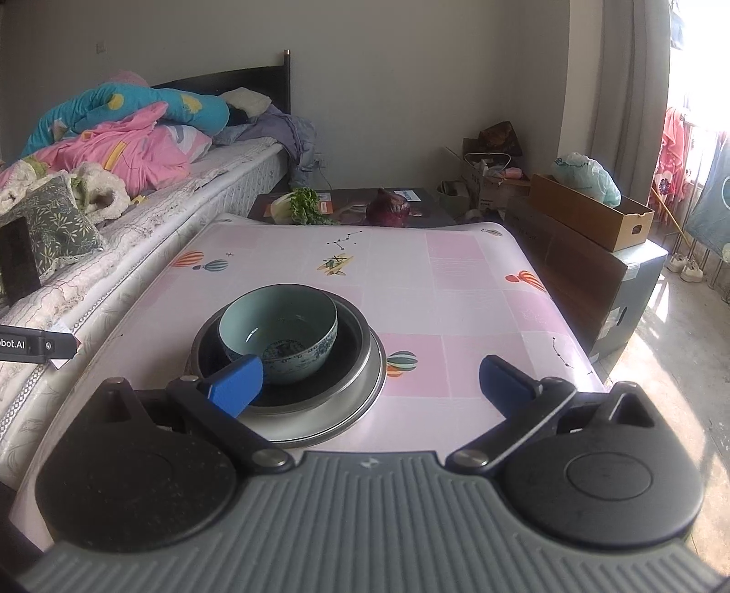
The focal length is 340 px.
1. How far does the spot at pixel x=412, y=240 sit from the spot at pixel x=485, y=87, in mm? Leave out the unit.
1639
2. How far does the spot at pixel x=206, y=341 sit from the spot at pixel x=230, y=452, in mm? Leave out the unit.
286
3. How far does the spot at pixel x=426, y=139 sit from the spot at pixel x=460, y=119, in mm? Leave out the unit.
243
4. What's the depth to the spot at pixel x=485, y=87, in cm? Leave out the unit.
172
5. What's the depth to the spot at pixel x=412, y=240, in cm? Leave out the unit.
64
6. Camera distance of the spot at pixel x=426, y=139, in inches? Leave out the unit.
75
